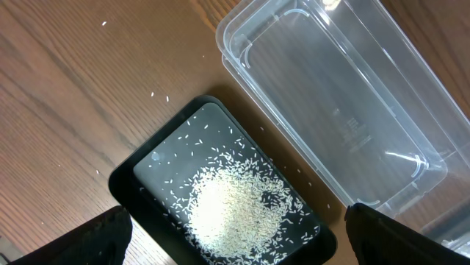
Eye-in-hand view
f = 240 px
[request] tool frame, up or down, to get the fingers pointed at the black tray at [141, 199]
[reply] It's down in the gripper's frame.
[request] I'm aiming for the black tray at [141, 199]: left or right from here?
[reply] Left, no doubt.
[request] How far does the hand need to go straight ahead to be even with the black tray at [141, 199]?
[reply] 0.20 meters or so.
